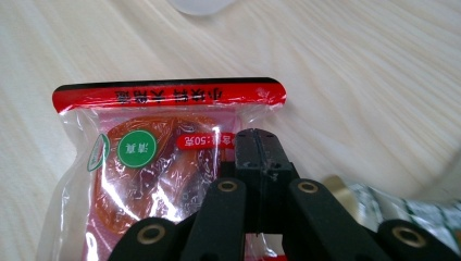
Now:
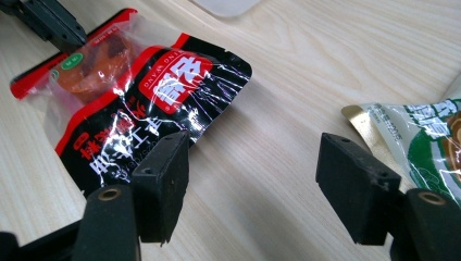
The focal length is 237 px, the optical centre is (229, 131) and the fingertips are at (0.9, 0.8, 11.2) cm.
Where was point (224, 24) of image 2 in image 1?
[190, 24]
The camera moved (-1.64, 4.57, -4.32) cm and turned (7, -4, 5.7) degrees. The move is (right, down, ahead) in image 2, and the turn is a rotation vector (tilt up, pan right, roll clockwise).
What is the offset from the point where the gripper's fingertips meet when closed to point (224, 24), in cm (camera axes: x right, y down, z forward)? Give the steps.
Match in image 1: (190, 24)
Lens distortion: small
With the camera's turn undone = (190, 24) rotated by (-7, 4, -5.7) degrees = (200, 61)
Disparity in y = 61 - 24 = 37 px
Pixels from centre = 61 - 131 = -70 px
Depth = (focal length × move down - pixels from centre × move ahead) / disparity = (237 × 4.57 - (-70) × (-4.32)) / 37 = (1083.09 - 302.4) / 37 = 780.69 / 37 = 21.1 cm
Right of the camera = (x - centre x) × depth / focal length = (224 - 229) × 21.1 / 237 = -0.4 cm
Down from the camera = (y - centre y) × depth / focal length = (24 - 131) × 21.1 / 237 = -9.5 cm
From the fingertips = (right, down, depth) - fingertips = (-0.4, -9.5, 21.1) - (0.9, 0.8, 11.2) = (-1.3, -10.3, 9.9) cm
Would the fingertips close on that exact spot? no
